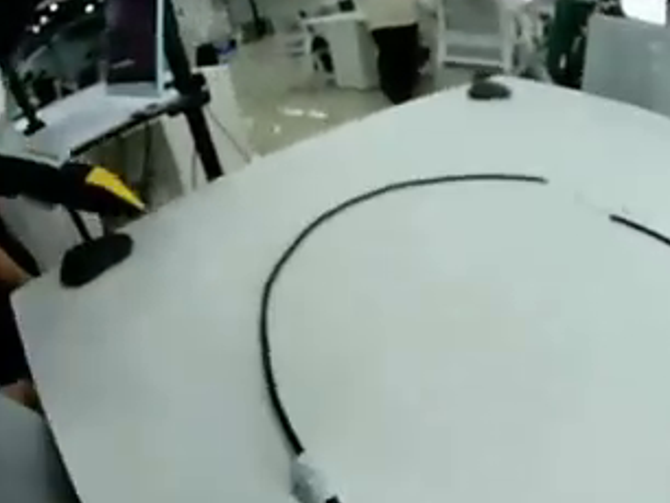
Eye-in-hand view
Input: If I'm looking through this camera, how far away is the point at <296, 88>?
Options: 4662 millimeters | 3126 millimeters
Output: 4662 millimeters
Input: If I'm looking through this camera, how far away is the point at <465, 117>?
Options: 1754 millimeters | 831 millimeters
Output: 831 millimeters
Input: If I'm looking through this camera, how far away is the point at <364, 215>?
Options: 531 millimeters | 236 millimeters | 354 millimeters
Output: 531 millimeters
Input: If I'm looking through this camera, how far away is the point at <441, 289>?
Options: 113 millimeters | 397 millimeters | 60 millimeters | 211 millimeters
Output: 397 millimeters
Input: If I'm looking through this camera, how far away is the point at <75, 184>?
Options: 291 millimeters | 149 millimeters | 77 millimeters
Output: 291 millimeters
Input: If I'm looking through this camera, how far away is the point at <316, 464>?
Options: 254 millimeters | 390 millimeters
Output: 254 millimeters
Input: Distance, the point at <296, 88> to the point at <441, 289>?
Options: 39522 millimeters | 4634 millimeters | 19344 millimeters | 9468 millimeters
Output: 4634 millimeters
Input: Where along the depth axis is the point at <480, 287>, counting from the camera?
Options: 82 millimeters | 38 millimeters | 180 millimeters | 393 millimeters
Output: 393 millimeters
